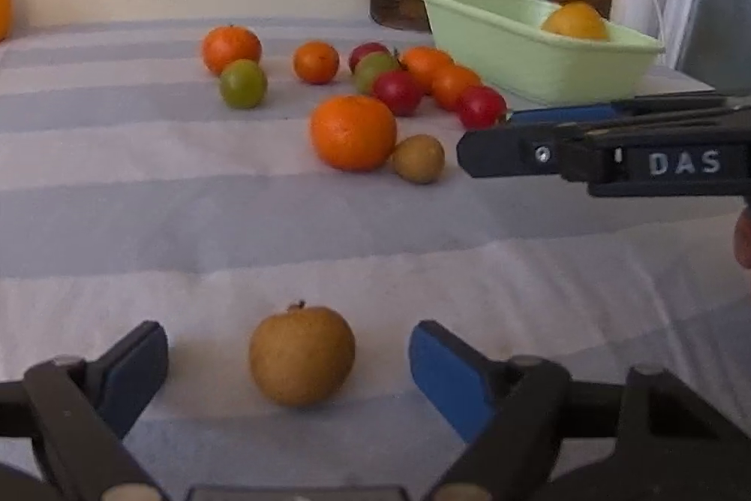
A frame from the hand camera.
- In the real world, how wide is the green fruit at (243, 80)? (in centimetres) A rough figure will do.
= 3
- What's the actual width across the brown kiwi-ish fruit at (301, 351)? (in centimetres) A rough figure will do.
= 3
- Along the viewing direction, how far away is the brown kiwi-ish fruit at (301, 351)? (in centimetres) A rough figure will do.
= 14
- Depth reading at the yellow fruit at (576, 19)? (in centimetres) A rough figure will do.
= 41
